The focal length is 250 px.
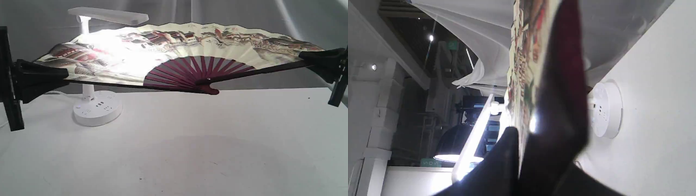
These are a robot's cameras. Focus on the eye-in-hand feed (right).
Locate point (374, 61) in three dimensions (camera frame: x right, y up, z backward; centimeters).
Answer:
(-240.5, 35.1, -399.1)

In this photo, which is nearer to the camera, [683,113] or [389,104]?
[683,113]

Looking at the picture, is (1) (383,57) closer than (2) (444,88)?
Yes

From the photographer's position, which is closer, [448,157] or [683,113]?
[683,113]

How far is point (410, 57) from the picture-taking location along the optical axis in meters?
4.419

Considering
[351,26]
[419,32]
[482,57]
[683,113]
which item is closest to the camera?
[683,113]

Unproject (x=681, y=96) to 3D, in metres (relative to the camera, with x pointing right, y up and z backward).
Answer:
(0.232, -0.019, -0.361)

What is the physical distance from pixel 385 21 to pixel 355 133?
166.9 cm

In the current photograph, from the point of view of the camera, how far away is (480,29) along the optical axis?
70.42 inches

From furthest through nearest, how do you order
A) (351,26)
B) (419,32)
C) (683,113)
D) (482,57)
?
1. (419,32)
2. (351,26)
3. (482,57)
4. (683,113)

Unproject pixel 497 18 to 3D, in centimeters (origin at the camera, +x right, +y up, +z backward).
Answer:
(-17.6, 45.1, -168.5)

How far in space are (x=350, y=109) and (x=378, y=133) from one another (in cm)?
54.9

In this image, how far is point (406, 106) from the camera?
4419 millimetres

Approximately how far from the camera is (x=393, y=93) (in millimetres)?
3971

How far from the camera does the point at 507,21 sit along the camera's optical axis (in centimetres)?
170.8

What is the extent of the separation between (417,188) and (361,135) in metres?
1.091

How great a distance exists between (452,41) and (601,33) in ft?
13.952

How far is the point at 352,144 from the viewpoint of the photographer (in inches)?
133.18

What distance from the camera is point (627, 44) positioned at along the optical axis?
1828 millimetres

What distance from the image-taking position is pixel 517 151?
3.48 inches

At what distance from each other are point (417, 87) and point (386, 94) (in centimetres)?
102.3

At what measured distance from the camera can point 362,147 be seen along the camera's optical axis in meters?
3.407

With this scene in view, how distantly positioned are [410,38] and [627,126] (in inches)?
177.53
